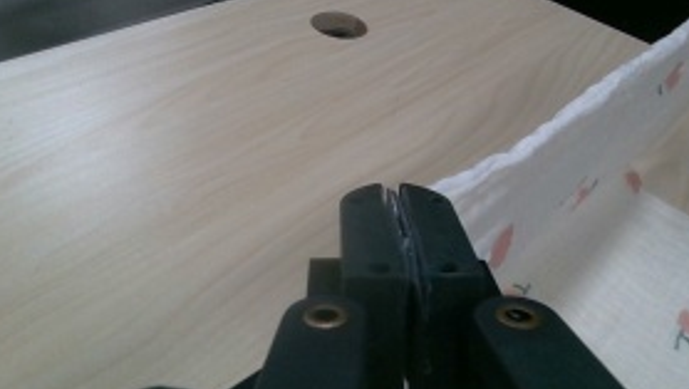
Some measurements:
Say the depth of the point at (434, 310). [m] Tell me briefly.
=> Somewhere near 0.075 m.
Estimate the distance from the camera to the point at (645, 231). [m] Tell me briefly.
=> 0.324 m.
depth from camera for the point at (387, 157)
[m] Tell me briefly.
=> Its depth is about 0.339 m.
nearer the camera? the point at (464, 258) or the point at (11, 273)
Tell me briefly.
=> Looks like the point at (464, 258).
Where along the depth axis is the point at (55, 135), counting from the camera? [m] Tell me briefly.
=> Roughly 0.309 m from the viewpoint.
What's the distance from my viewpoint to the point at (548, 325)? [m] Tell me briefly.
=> Estimated at 0.068 m.
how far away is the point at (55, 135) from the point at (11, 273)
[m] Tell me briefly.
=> Close to 0.101 m.
